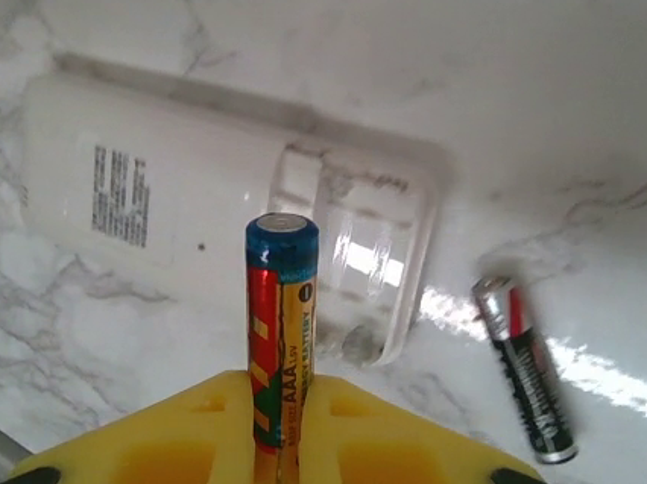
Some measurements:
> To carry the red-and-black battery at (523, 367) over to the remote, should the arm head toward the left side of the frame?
yes
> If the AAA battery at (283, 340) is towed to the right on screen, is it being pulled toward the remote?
no
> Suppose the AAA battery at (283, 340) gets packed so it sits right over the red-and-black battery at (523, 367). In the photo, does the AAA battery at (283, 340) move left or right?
right
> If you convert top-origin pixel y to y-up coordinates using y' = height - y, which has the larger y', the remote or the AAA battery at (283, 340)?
the remote
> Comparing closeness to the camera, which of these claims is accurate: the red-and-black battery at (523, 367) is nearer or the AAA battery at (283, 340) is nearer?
the AAA battery is nearer
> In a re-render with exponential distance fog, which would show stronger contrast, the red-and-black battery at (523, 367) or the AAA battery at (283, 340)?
the AAA battery
